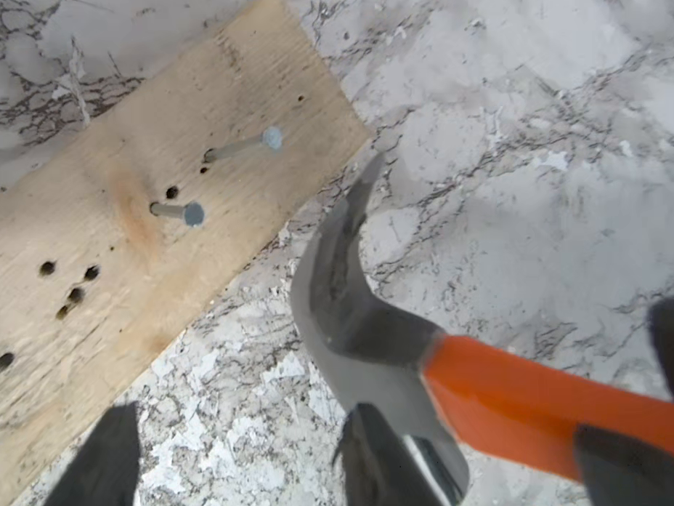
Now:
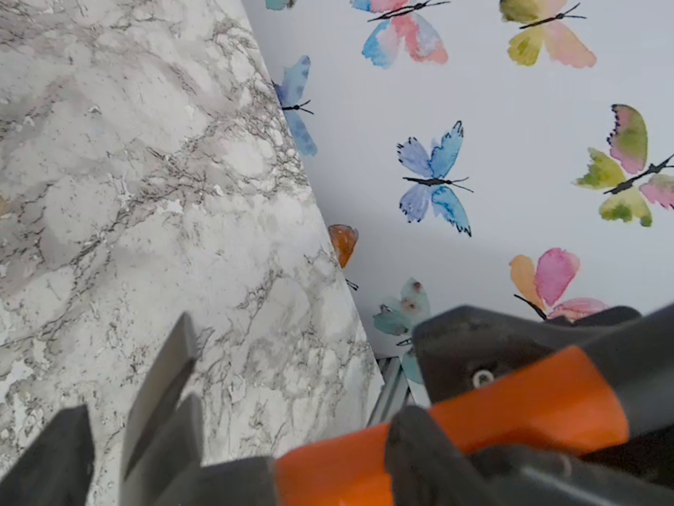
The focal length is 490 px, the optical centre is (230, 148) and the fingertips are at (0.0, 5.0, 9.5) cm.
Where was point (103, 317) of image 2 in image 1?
[442, 273]
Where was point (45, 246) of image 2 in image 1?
[394, 179]
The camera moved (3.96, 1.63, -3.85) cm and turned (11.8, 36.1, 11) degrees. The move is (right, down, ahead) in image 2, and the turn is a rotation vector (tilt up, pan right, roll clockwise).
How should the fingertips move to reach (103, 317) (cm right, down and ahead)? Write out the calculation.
Match in image 1: (442, 273)
Lens distortion: small
Without the rotation = (442, 273) rotated by (-11.8, -36.1, -11) degrees = (153, 362)
Disparity in x = 153 − 103 = 50 px
Pixels from centre = 153 − 230 = -77 px
Depth = (focal length × move right − pixels from centre × move ahead) / disparity = (490 × 3.96 − (-77) × (-3.85)) / 50 = (1940.4 − 296.45) / 50 = 1643.95 / 50 = 32.9 cm
Right of the camera ≈ -8.5 cm
Down from the camera ≈ 10.6 cm
Offset = (right, down, depth) − fingertips = (-8.5, 10.6, 32.9) − (0.0, 5.0, 9.5) = (-8.5, 5.6, 23.4) cm
If I closed now, would that point be between the fingertips? no
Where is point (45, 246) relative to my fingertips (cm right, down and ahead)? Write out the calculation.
Match in image 1: (394, 179)
Lens distortion: small
Without the rotation = (394, 179) rotated by (-11.8, -36.1, -11) degrees = (89, 283)
Disparity in x = 89 − 45 = 44 px
Pixels from centre = 89 − 230 = -141 px
Depth = (focal length × move right − pixels from centre × move ahead) / disparity = (490 × 3.96 − (-141) × (-3.85)) / 44 = (1940.4 − 542.85) / 44 = 1397.55 / 44 = 31.8 cm
Right of the camera ≈ -12.0 cm
Down from the camera ≈ 5.9 cm
Offset = (right, down, depth) − fingertips = (-12.0, 5.9, 31.8) − (0.0, 5.0, 9.5) = (-12.0, 0.9, 22.3) cm
If I closed now, would that point be between the fingertips? no
